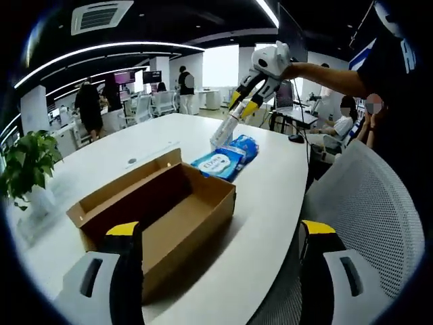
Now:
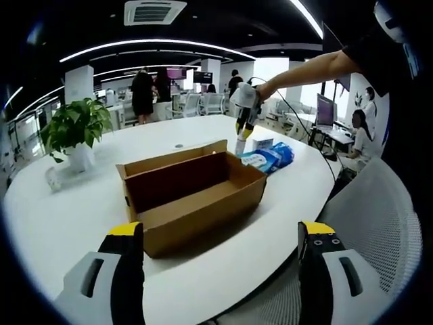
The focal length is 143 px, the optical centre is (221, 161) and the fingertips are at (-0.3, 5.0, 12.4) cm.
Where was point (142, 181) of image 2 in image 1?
[101, 218]
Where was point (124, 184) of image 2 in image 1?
[80, 232]
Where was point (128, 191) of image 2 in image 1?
[88, 239]
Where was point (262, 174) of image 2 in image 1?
[230, 186]
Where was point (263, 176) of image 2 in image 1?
[232, 188]
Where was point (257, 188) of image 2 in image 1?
[228, 203]
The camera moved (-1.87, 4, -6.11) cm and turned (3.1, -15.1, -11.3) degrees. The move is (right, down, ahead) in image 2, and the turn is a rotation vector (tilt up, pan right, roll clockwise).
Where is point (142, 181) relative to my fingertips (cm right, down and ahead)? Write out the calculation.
In image 1: (101, 218)
Lens distortion: too large to triangulate
Depth by eye ≈ 28.6 cm
Right of the camera ≈ -17.9 cm
Down from the camera ≈ 4.4 cm
Offset = (right, down, depth) - fingertips = (-17.9, 4.4, 28.6) - (-0.3, 5.0, 12.4) = (-17.6, -0.6, 16.2) cm
Between the fingers? no
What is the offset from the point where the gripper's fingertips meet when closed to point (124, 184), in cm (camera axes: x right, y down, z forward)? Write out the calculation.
In image 1: (80, 232)
Lens distortion: too large to triangulate
Depth by eye ≈ 24.8 cm
Right of the camera ≈ -20.6 cm
Down from the camera ≈ 4.8 cm
Offset = (right, down, depth) - fingertips = (-20.6, 4.8, 24.8) - (-0.3, 5.0, 12.4) = (-20.3, -0.2, 12.4) cm
Between the fingers? no
